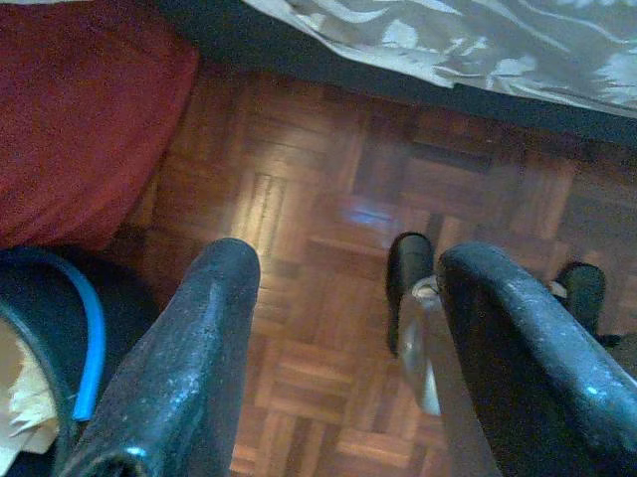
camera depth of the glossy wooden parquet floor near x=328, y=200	63.8cm
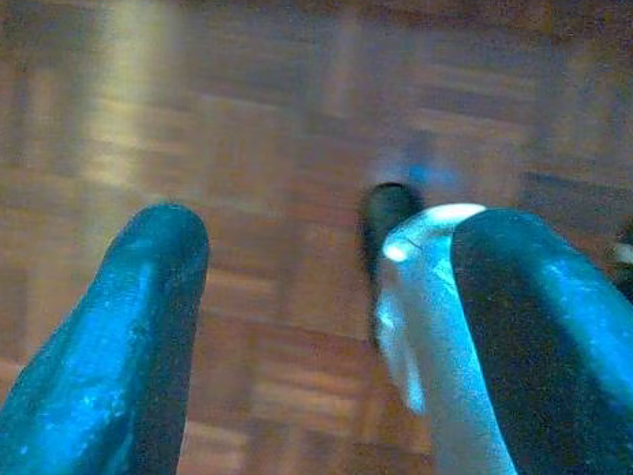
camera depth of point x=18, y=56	66.2cm
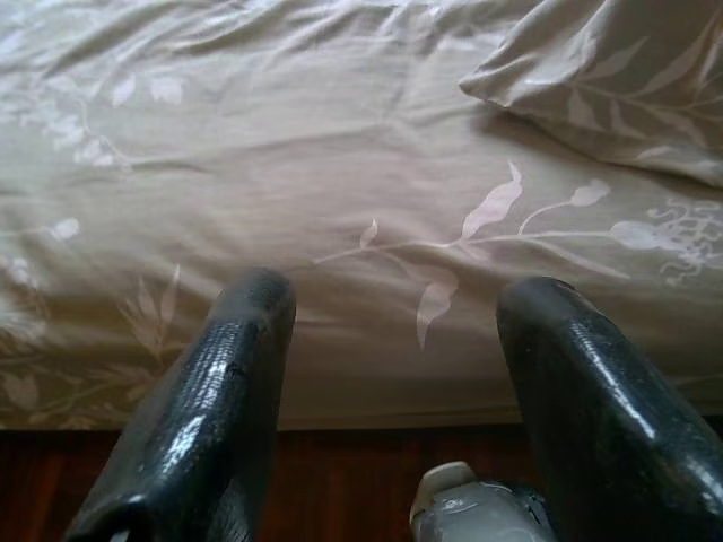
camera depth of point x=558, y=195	31.3cm
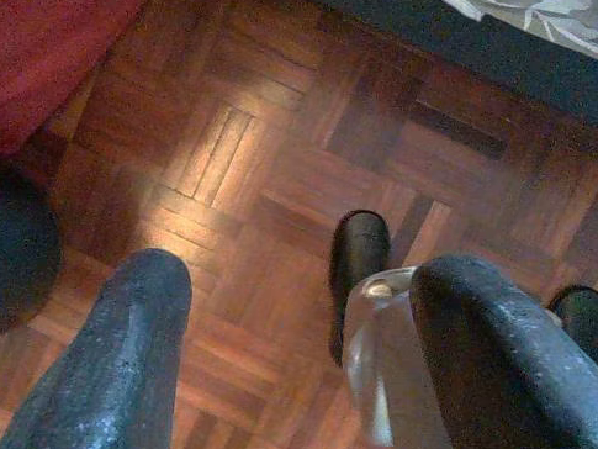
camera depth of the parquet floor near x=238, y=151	62.5cm
